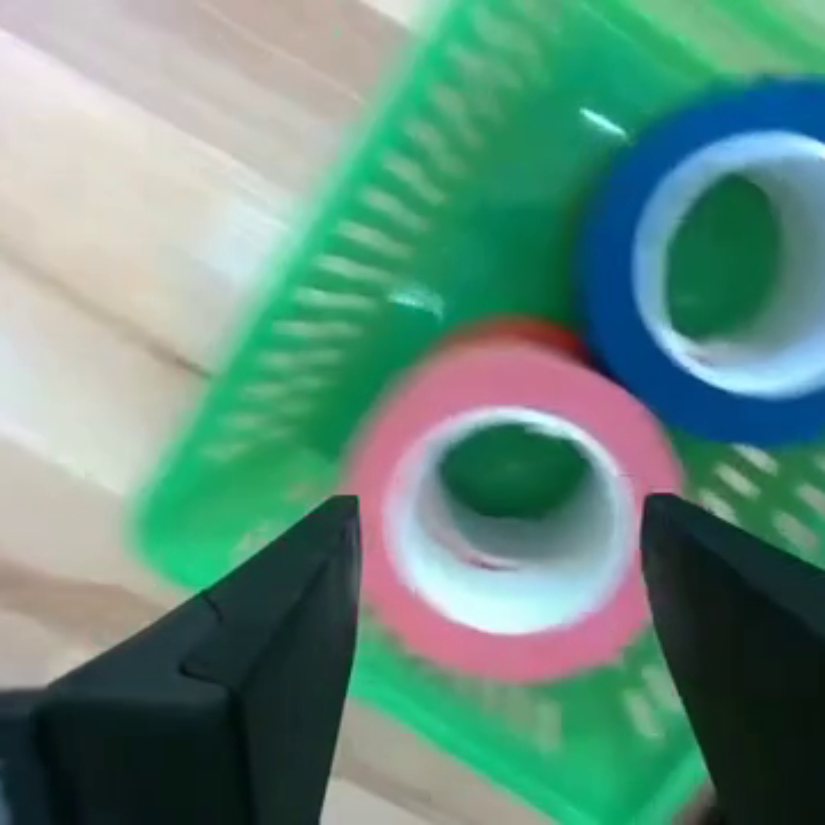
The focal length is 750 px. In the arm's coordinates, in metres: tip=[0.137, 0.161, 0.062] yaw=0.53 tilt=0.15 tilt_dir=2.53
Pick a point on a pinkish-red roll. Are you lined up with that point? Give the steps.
Pinkish-red roll: at (507, 496)
Going straight down, the gripper lands at: (510, 418)
Offset right in the picture ≈ -0.001 m
Offset up in the picture ≈ -0.019 m
Picture right, in the arm's axes = (cos(yaw), sin(yaw)) = (cos(0.53), sin(0.53)) = (0.863, 0.506)
Picture up, in the arm's axes = (-sin(yaw), cos(yaw)) = (-0.506, 0.863)
Move = offset right × picture right + offset up × picture up = -0.001 × (0.863, 0.506) + (-0.019) × (-0.506, 0.863) = (0.009, -0.017) m
New position = tip + move = (0.137, 0.161) + (0.009, -0.017) = (0.146, 0.144) m
Length of the move = √(0.009² + (-0.017)²) = 0.019 m
Lined up (within 0.02 m)? 0.019 < 0.02, so yes
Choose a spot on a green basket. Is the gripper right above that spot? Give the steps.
Green basket: at (292, 344)
Going straight down, the gripper lands at: (510, 418)
Offset right in the picture ≈ -0.054 m
Offset up in the picture ≈ 0.017 m
Picture right, in the arm's axes = (cos(yaw), sin(yaw)) = (cos(0.53), sin(0.53)) = (0.863, 0.506)
Picture up, in the arm's axes = (-sin(yaw), cos(yaw)) = (-0.506, 0.863)
Move = offset right × picture right + offset up × picture up = -0.054 × (0.863, 0.506) + 0.017 × (-0.506, 0.863) = (-0.055, -0.013) m
New position = tip + move = (0.137, 0.161) + (-0.055, -0.013) = (0.082, 0.148) m
Length of the move = √((-0.055)² + (-0.013)²) = 0.057 m
Lined up (within 0.02 m)? 0.057 ≥ 0.02, so no
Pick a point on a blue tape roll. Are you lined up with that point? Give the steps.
Blue tape roll: at (761, 230)
Going straight down, the gripper lands at: (510, 418)
Offset right in the picture ≈ 0.057 m
Offset up in the picture ≈ 0.046 m
Picture right, in the arm's axes = (cos(yaw), sin(yaw)) = (cos(0.53), sin(0.53)) = (0.863, 0.506)
Picture up, in the arm's axes = (-sin(yaw), cos(yaw)) = (-0.506, 0.863)
Move = offset right × picture right + offset up × picture up = 0.057 × (0.863, 0.506) + 0.046 × (-0.506, 0.863) = (0.026, 0.069) m
New position = tip + move = (0.137, 0.161) + (0.026, 0.069) = (0.163, 0.230) m
Length of the move = √(0.026² + 0.069²) = 0.074 m
Lined up (within 0.02 m)? 0.074 ≥ 0.02, so no
